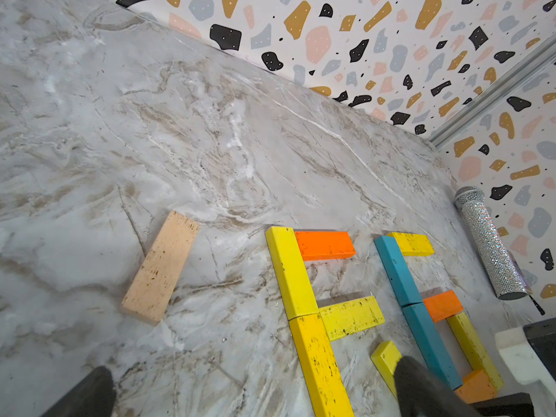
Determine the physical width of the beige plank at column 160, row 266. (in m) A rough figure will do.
~0.03 m.
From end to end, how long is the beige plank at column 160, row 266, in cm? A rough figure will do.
~9 cm.
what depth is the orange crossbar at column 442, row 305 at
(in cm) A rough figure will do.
~36 cm.
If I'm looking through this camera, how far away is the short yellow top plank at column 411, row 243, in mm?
~403 mm.
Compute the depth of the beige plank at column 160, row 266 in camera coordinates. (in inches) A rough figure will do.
~8 in.
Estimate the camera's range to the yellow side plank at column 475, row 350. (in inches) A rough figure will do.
~14 in.
